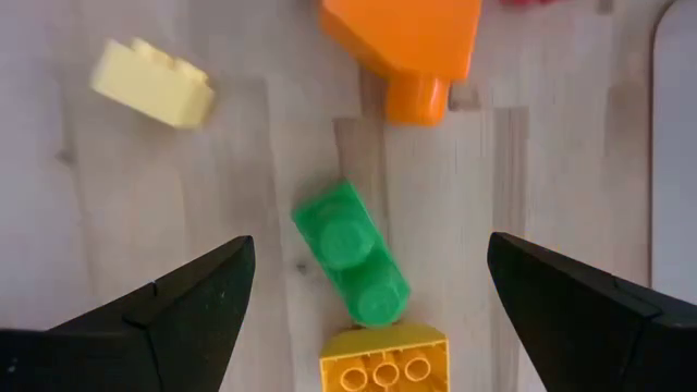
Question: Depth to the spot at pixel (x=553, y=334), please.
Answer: Around 3.1 inches

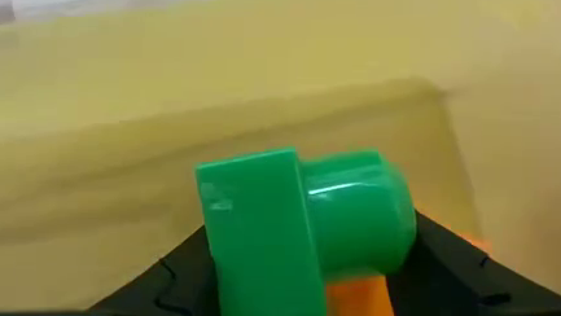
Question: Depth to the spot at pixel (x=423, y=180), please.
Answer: Around 7.0 inches

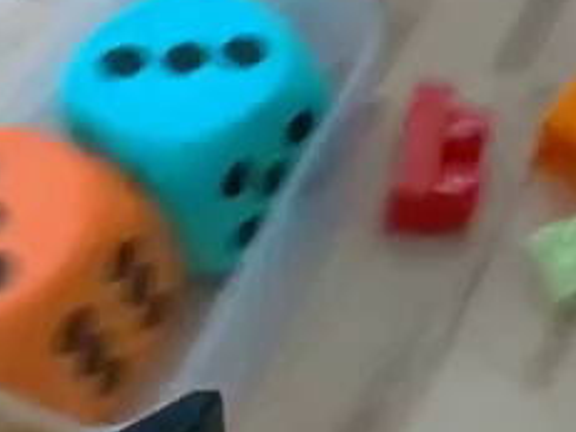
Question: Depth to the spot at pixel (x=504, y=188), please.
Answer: Around 14.2 inches

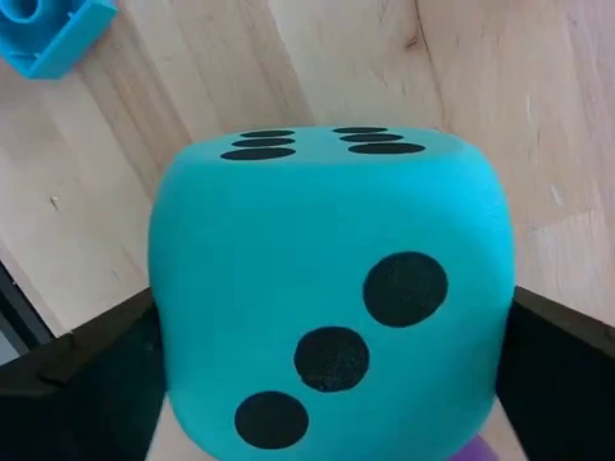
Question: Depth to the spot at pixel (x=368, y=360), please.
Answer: Around 3.3 inches

